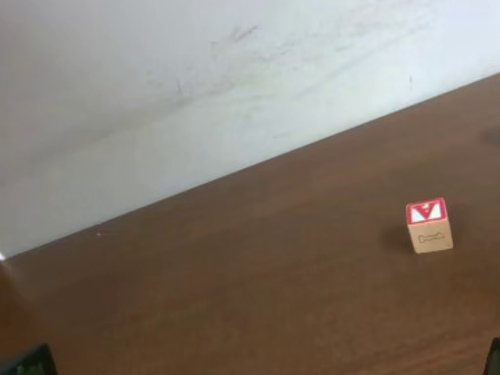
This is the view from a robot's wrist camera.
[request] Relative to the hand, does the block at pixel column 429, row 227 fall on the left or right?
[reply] right
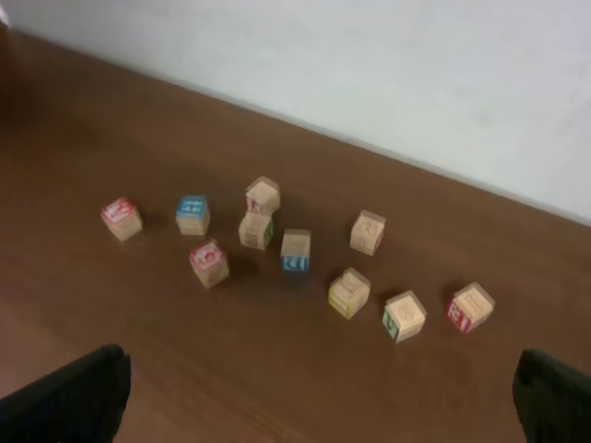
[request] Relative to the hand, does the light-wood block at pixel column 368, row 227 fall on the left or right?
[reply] right
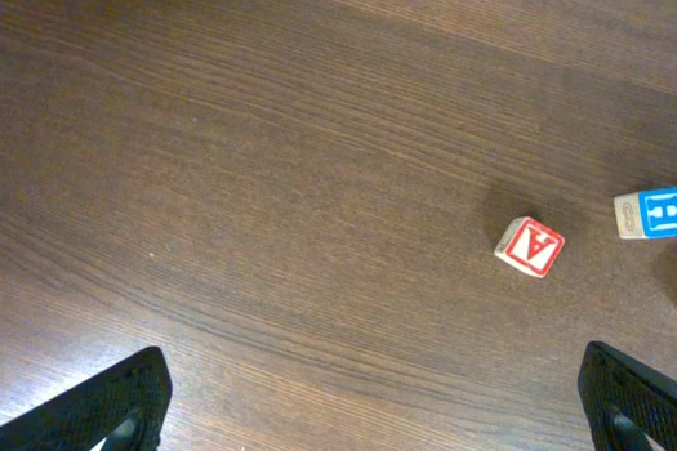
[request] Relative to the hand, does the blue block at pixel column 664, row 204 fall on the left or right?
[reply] right
